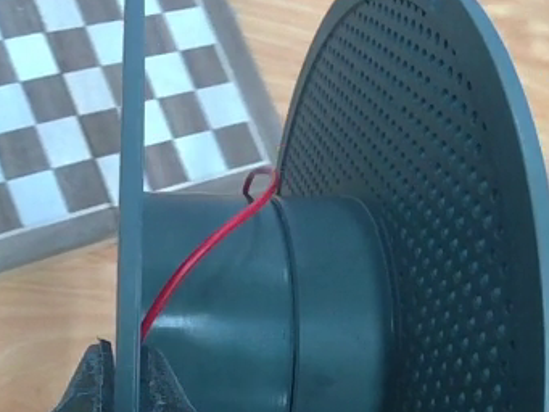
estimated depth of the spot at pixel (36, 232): 401 mm
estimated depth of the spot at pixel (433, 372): 145 mm
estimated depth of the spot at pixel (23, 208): 402 mm
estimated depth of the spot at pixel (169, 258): 155 mm
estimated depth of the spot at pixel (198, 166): 468 mm
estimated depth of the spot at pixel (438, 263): 146 mm
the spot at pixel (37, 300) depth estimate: 411 mm
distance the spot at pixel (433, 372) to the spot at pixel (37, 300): 321 mm
